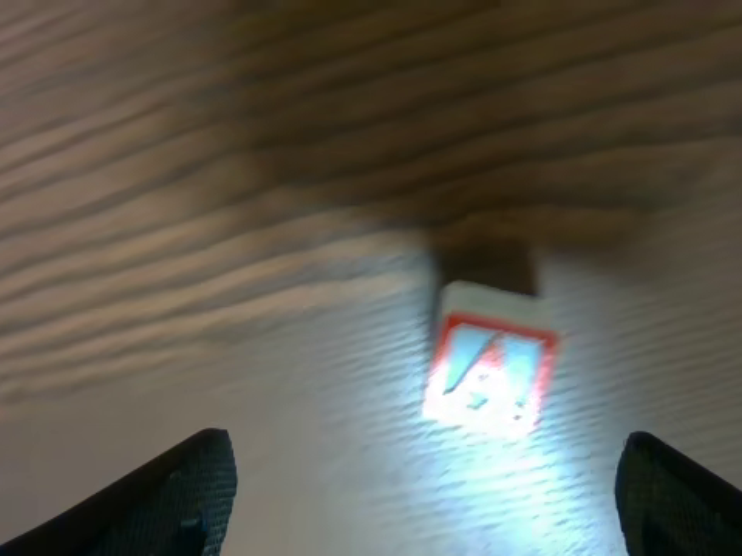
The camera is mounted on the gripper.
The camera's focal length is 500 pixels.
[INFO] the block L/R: right
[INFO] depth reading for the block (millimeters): 128
